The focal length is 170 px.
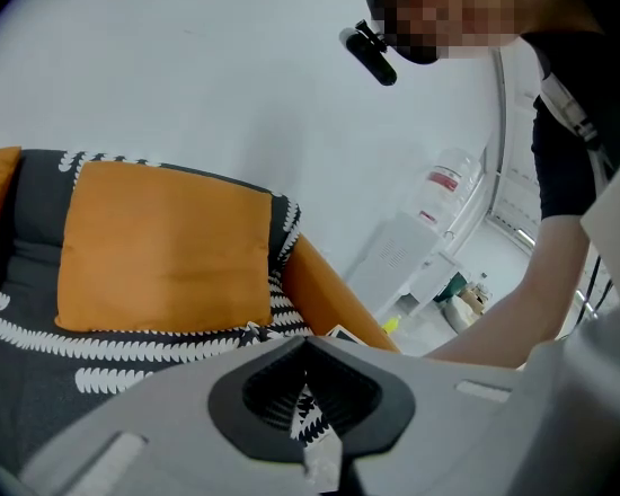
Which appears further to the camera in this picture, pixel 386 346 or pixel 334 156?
pixel 334 156

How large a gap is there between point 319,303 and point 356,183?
573 mm

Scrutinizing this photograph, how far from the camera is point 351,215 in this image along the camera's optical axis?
868mm

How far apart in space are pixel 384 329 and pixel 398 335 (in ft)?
0.795

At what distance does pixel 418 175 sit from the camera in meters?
0.943

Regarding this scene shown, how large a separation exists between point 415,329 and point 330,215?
62.40 inches

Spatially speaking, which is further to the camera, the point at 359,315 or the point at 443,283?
the point at 443,283

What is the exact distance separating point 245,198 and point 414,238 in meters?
0.852

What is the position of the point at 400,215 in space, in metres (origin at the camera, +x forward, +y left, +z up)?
(0.913, -0.522, 0.187)

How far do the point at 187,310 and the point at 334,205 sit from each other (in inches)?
27.12

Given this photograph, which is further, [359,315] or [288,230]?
[288,230]

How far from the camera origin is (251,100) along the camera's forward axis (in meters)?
0.387

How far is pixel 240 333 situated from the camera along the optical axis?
360 millimetres

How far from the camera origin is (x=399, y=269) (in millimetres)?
898

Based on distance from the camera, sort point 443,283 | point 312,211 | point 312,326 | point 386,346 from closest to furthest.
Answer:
point 386,346, point 312,326, point 312,211, point 443,283

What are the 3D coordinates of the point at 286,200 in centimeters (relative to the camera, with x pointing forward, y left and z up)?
(60.4, 8.3, 17.5)

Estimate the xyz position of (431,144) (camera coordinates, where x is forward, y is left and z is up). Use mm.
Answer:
(841, -750, 642)

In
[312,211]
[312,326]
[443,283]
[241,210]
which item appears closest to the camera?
[241,210]

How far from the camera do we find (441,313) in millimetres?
2282

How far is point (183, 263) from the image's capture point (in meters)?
0.295

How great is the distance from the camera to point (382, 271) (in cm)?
97.4

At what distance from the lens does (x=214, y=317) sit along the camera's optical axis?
1.064 ft

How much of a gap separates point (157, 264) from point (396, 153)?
40.40 inches
